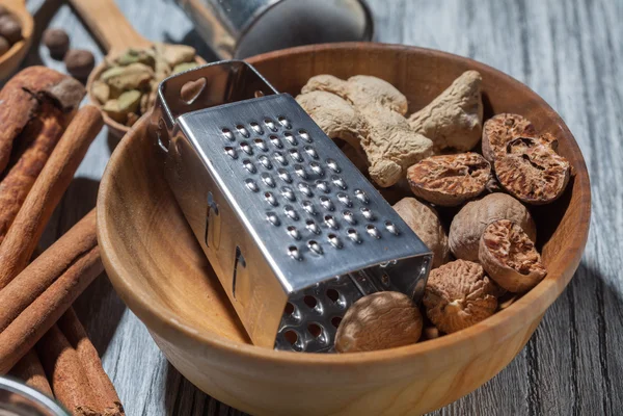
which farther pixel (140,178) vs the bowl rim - Pixel (140,178).
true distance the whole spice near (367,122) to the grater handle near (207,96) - 0.06m.
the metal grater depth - 0.33m.
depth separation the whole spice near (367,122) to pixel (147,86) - 0.08m.
